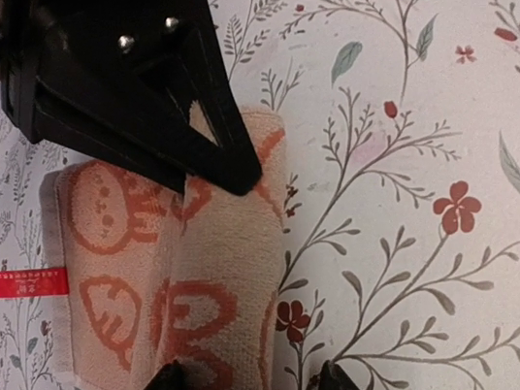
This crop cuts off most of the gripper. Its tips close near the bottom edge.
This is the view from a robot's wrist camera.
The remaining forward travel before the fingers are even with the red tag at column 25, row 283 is 6.1 cm.
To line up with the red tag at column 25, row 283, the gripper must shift left.
